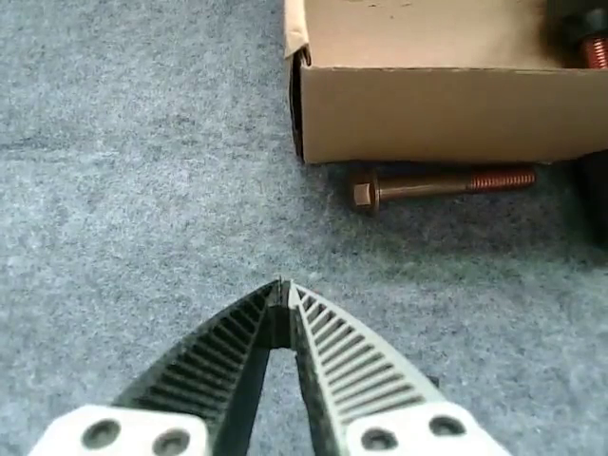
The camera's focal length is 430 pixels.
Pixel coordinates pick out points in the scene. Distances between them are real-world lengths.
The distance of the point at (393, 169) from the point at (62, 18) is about 0.15 meters.
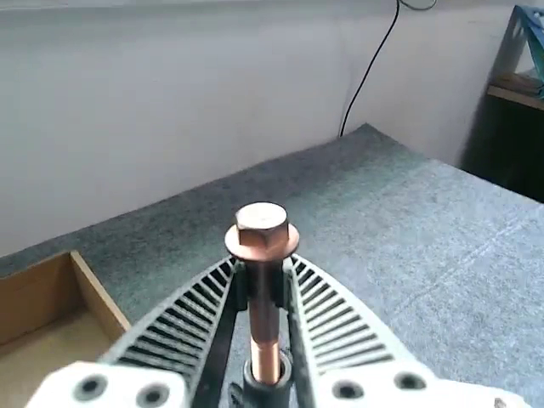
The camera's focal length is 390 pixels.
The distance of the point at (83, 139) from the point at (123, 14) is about 0.13 meters.
